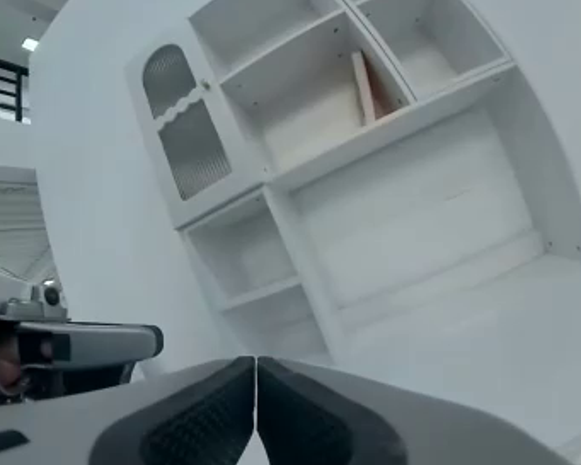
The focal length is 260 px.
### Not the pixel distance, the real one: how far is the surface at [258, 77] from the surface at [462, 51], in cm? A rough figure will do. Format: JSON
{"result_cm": 61}

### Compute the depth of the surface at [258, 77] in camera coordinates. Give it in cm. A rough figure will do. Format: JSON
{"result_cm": 69}

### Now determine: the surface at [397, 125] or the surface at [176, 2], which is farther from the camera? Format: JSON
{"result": "surface at [176, 2]"}

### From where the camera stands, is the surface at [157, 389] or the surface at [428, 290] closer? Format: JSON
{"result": "surface at [157, 389]"}

